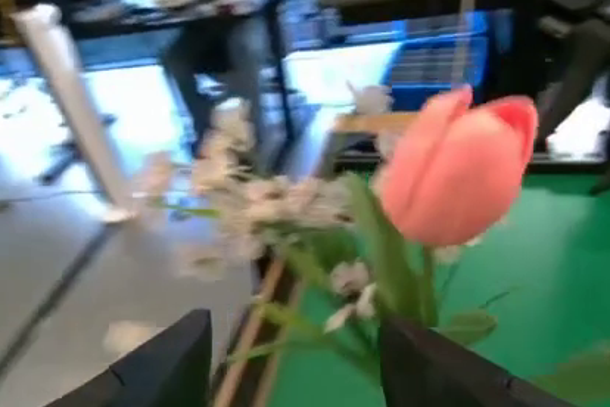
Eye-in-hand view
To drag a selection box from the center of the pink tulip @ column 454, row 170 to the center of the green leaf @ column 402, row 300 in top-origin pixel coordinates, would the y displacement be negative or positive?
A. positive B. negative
A
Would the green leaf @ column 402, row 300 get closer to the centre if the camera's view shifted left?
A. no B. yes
A
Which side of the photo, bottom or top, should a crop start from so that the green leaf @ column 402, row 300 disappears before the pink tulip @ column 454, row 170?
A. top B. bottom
B
